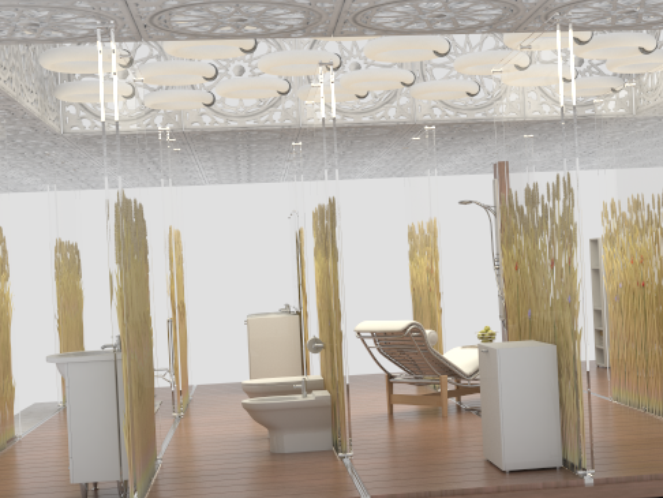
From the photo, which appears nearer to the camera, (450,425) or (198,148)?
(450,425)

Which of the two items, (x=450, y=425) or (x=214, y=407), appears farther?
(x=214, y=407)

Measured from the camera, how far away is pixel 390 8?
734 centimetres

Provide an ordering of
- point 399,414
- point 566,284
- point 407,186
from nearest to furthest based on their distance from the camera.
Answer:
1. point 566,284
2. point 399,414
3. point 407,186

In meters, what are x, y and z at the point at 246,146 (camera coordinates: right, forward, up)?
(-1.01, 14.59, 1.22)

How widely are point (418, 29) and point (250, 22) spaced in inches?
44.9

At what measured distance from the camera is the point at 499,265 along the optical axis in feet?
45.0

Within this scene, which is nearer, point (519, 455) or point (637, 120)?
point (519, 455)

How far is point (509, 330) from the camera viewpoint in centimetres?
833

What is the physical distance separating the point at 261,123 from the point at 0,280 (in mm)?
4184

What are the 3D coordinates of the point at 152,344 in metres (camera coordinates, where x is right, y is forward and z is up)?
(-1.15, 7.92, -0.62)

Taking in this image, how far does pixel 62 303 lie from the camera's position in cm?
1252

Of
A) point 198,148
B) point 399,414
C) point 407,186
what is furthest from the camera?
point 198,148

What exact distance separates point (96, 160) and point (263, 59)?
18.4 ft

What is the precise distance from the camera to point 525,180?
763cm

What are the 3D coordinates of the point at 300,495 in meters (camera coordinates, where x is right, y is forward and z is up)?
(-0.17, 6.67, -1.36)

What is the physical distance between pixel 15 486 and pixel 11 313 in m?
2.53

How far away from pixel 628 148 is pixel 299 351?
4688 mm

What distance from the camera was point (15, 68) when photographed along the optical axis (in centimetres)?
1039

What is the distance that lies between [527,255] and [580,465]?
5.12 ft

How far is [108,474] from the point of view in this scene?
6.81 metres

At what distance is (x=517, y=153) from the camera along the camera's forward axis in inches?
308

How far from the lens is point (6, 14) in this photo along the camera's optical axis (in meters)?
7.18
